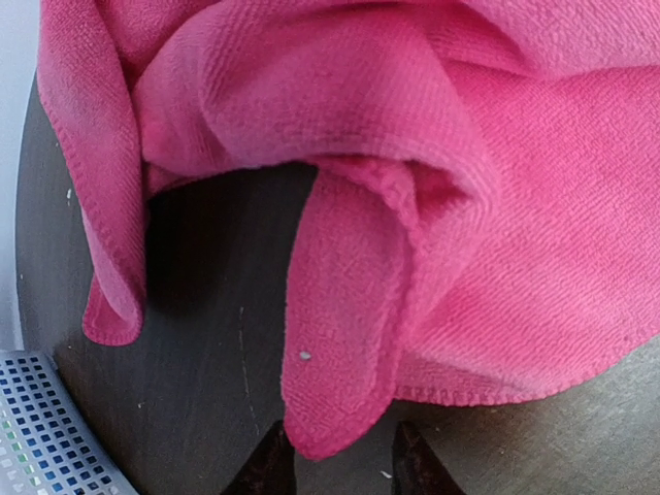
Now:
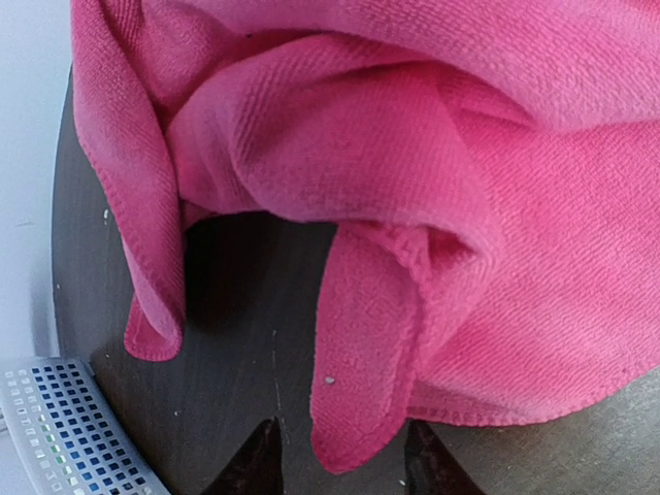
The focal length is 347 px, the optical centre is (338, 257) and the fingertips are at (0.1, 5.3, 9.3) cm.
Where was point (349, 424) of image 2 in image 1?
[328, 403]
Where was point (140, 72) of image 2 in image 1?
[109, 25]
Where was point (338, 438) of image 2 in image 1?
[315, 420]
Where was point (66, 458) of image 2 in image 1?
[28, 456]
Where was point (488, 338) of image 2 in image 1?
[480, 304]
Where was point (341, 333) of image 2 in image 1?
[317, 302]
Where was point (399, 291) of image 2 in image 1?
[383, 247]
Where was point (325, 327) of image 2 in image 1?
[297, 296]
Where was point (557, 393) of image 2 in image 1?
[558, 363]
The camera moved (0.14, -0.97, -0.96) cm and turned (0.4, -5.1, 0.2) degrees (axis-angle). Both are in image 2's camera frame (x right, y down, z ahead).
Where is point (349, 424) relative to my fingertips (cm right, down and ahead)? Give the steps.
Match in image 1: (328, 403)
Lens distortion: too large to triangulate
Depth ≈ 8.9 cm
Right of the camera ≈ 0.3 cm
Down from the camera ≈ 4.6 cm
Offset = (right, down, depth) - fingertips = (0.3, 4.6, 8.9) - (0.1, 5.3, 9.3) = (0.2, -0.7, -0.4) cm
Between the fingers? yes
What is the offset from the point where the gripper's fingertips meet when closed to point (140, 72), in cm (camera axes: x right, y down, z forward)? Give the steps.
Match in image 1: (109, 25)
Lens distortion: too large to triangulate
Depth ≈ 8.5 cm
Right of the camera ≈ -6.1 cm
Down from the camera ≈ -5.7 cm
Offset = (right, down, depth) - fingertips = (-6.1, -5.7, 8.5) - (0.1, 5.3, 9.3) = (-6.2, -11.0, -0.8) cm
Between the fingers? no
